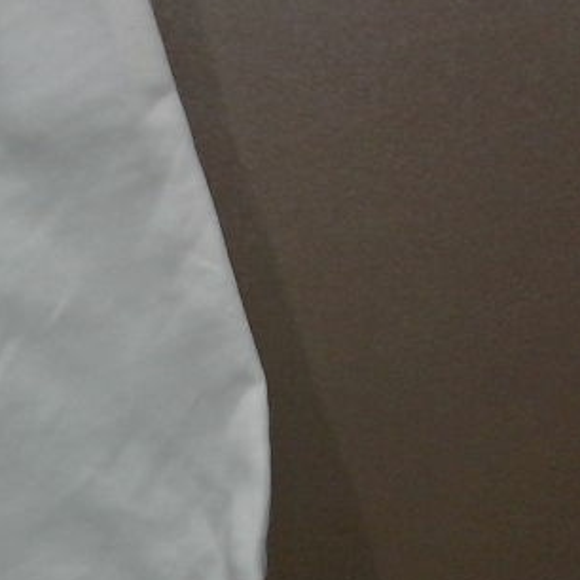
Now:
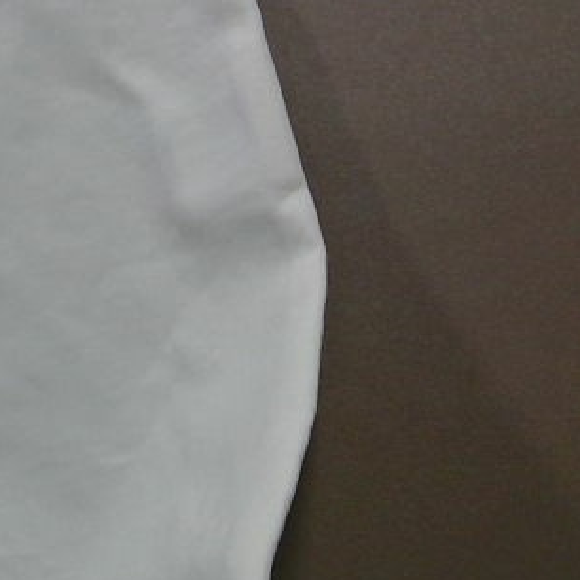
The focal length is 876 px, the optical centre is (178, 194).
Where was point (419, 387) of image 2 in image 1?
[307, 342]
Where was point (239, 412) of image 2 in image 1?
[78, 378]
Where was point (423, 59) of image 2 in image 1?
out of view
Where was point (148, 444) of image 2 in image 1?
out of view
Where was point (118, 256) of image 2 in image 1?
out of view
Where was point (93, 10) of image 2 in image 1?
out of view
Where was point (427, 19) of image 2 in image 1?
out of view
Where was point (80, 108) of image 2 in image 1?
out of view
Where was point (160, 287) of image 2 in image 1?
out of view
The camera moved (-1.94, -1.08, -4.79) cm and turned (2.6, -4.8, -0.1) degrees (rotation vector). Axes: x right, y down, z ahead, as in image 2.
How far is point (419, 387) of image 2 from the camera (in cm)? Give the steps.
Same point in image 1: (307, 342)
Lens distortion: small
Corrected for the turn = (307, 342) rotated by (-2.6, 4.8, 0.1) degrees = (384, 386)
Parallax in x = 384 - 419 = -35 px
Pixels from centre = 384 - 178 = 206 px
Depth = (focal length * move right - pixels from centre * move ahead) / parallax = (876 * (-1.94) - 206 * (-4.79)) / (-35) = (-1699.44 - (-986.74)) / (-35) = -712.7 / (-35) = 20.4 cm
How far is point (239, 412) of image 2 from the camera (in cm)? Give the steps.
Same point in image 1: (78, 378)
Lens distortion: small
Corrected for the turn = (78, 378) rotated by (-2.6, 4.8, 0.1) degrees = (151, 419)
Parallax in x = 151 - 239 = -88 px
Pixels from centre = 151 - 178 = -27 px
Depth = (focal length * move right - pixels from centre * move ahead) / parallax = (876 * (-1.94) - (-27) * (-4.79)) / (-88) = (-1699.44 - 129.33) / (-88) = -1828.77 / (-88) = 20.8 cm
